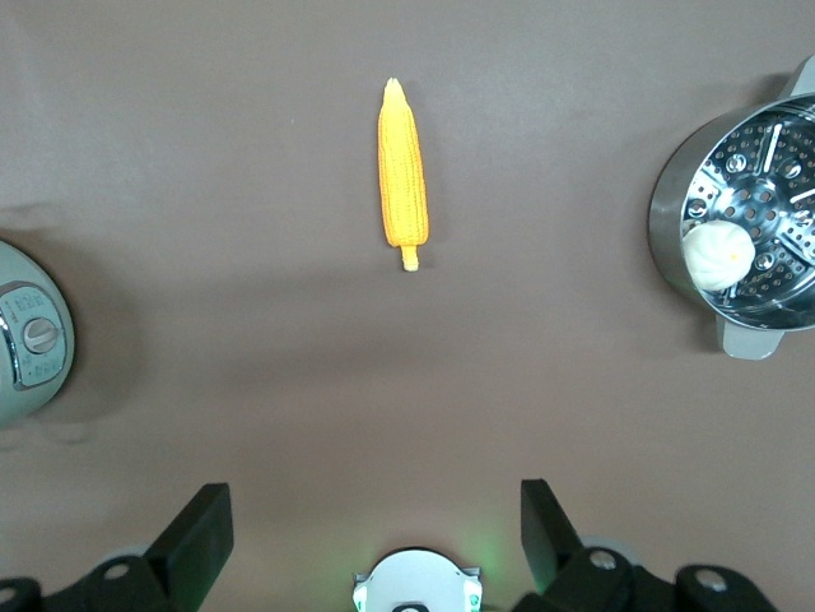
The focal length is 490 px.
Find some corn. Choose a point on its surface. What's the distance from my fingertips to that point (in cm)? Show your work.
Where the fingertips would meet: at (378, 487), depth ≈ 16.4 cm
Corn: at (404, 162), depth ≈ 53.5 cm
Forward = object depth - fingertip depth = 53.5 - 16.4 = 37.1 cm
Right of the fingertips ≈ 0.4 cm
Down from the fingertips ≈ -21.7 cm
Total distance = √(forward² + right² + down²) = √(37.1² + 0.4² + (-21.7)²) = 43.0 cm
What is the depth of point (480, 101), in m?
0.55
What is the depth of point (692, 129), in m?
0.54
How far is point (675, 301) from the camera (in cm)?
59.3
